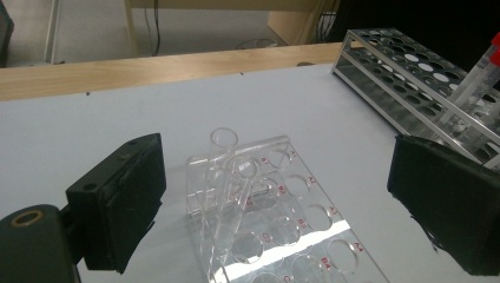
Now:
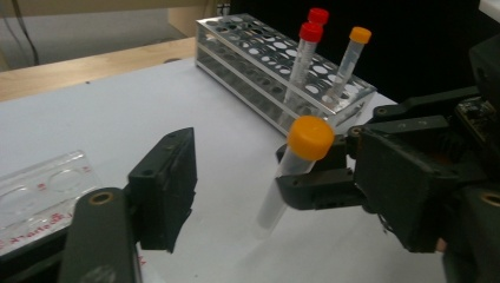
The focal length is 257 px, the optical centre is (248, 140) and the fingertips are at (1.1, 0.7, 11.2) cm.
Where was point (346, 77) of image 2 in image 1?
out of view
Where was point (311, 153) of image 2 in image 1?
out of view
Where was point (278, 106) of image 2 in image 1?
[431, 129]
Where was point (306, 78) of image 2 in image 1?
[467, 105]
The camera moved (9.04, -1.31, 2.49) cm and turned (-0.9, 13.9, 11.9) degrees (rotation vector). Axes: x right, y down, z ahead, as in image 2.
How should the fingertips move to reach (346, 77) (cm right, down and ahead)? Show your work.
Same point in image 1: out of view, so can't triangulate
Estimated depth: about 31.6 cm
Right of the camera: about 12.1 cm
Down from the camera: about -7.9 cm
Offset = (right, down, depth) - fingertips = (12.1, -7.9, 31.6) - (1.1, 0.7, 11.2) = (11.0, -8.6, 20.4) cm
Is that point where the fingertips would close? no
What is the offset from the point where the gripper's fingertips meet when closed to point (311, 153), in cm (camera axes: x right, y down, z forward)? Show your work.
Same point in image 1: out of view, so can't triangulate
Estimated depth: about 11.9 cm
Right of the camera = (x - centre x) * depth / focal length = (311 - 248) * 11.9 / 257 = 2.9 cm
Down from the camera = (y - centre y) * depth / focal length = (153 - 140) * 11.9 / 257 = 0.6 cm
Offset = (right, down, depth) - fingertips = (2.9, 0.6, 11.9) - (1.1, 0.7, 11.2) = (1.8, -0.1, 0.7) cm
Is that point where the fingertips would close? maybe
